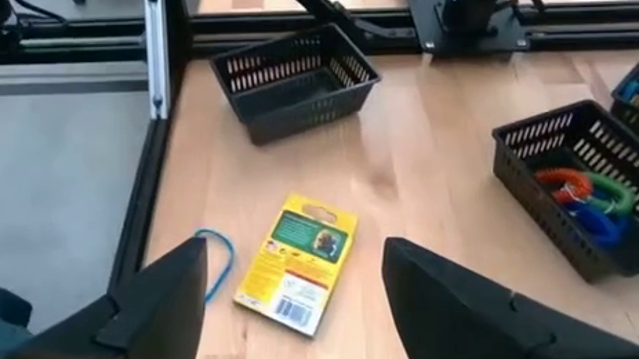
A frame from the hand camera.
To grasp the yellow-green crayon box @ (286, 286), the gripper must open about 6.9 centimeters.
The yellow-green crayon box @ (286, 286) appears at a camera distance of 37.1 centimeters.
